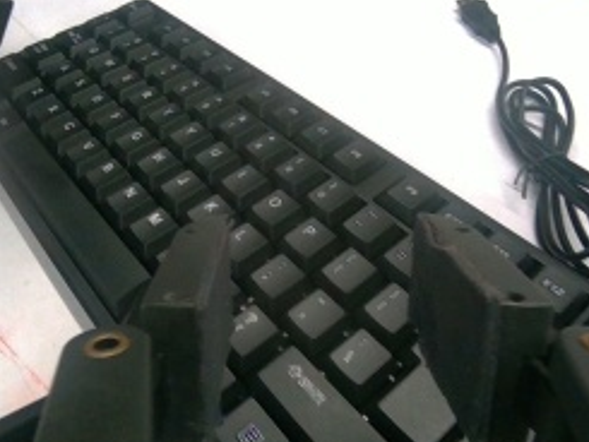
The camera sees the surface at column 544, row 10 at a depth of 13 inches.
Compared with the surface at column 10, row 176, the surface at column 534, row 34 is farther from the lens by 4 inches.
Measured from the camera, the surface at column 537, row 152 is 9 inches away.
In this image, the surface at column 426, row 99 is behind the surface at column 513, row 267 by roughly 7 inches.
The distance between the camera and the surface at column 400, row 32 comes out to 12 inches.
